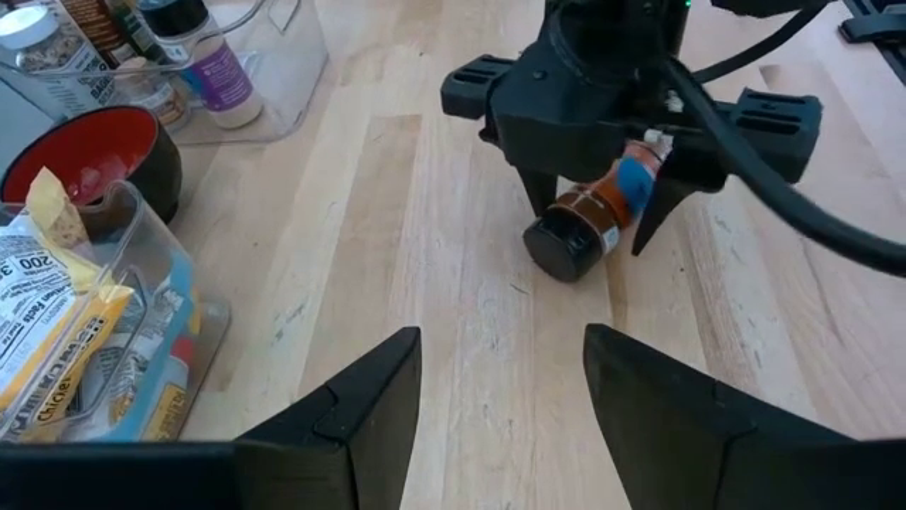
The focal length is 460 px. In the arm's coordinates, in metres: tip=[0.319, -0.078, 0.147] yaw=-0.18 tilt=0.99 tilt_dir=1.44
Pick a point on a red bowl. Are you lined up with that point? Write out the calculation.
Red bowl: pixel (111, 146)
Going straight down, the gripper lands at: (504, 475)
Gap right in the picture ≈ -0.295 m
Gap up in the picture ≈ 0.238 m
Picture right, in the arm's axes = (cos(yaw), sin(yaw)) = (cos(-0.18), sin(-0.18)) = (0.984, -0.179)
Picture up, in the arm's axes = (-sin(yaw), cos(yaw)) = (0.179, 0.984)
Move = gap right × picture right + gap up × picture up = -0.295 × (0.984, -0.179) + 0.238 × (0.179, 0.984) = (-0.248, 0.287) m
Goal = tip + move = (0.319, -0.078) + (-0.248, 0.287) = (0.071, 0.209) m
Distance to move = √((-0.248)² + 0.287²) = 0.379 m
Lined up (within 0.02 m)? 0.379 ≥ 0.02, so no
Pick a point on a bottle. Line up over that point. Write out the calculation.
Bottle: pixel (180, 21)
Going straight down, the gripper lands at: (504, 475)
Gap right in the picture ≈ -0.224 m
Gap up in the picture ≈ 0.299 m
Picture right, in the arm's axes = (cos(yaw), sin(yaw)) = (cos(-0.18), sin(-0.18)) = (0.984, -0.179)
Picture up, in the arm's axes = (-sin(yaw), cos(yaw)) = (0.179, 0.984)
Move = gap right × picture right + gap up × picture up = -0.224 × (0.984, -0.179) + 0.299 × (0.179, 0.984) = (-0.167, 0.334) m
Goal = tip + move = (0.319, -0.078) + (-0.167, 0.334) = (0.152, 0.256) m
Distance to move = √((-0.167)² + 0.334²) = 0.373 m
Lined up already (within 0.02 m)? 0.373 ≥ 0.02, so no
